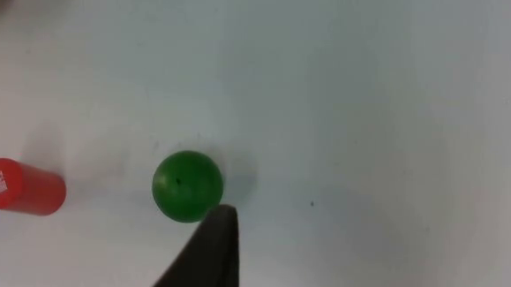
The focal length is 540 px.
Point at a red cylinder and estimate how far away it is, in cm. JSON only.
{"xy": [13, 185], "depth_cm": 30.4}
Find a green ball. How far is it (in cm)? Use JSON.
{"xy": [186, 179], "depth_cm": 31.9}
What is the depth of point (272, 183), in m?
0.356
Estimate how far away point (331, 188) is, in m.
0.352
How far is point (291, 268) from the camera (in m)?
0.338
